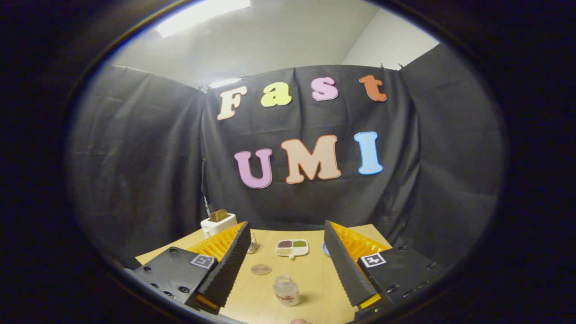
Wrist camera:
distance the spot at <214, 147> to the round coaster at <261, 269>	110 cm
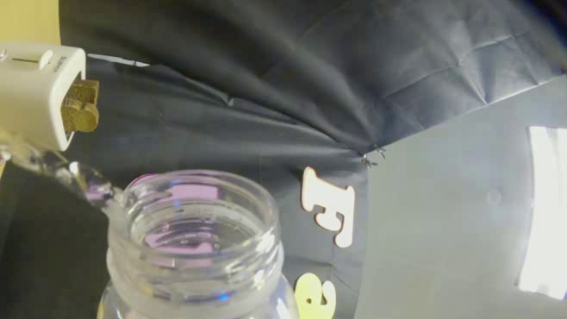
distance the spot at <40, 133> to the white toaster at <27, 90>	12 cm
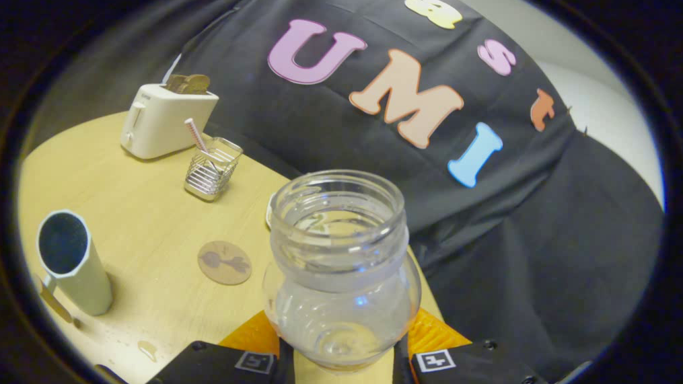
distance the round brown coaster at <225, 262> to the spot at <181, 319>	13 cm
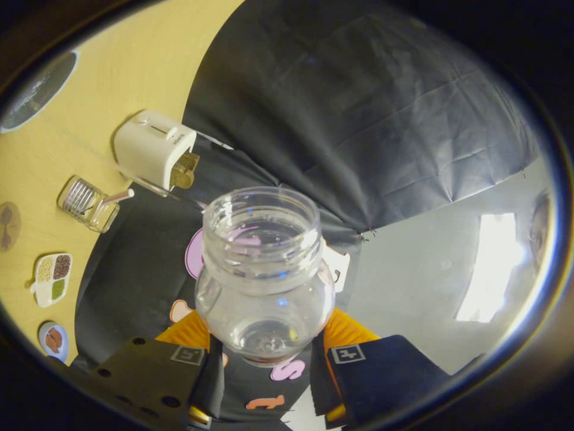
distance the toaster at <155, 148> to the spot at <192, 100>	62 cm
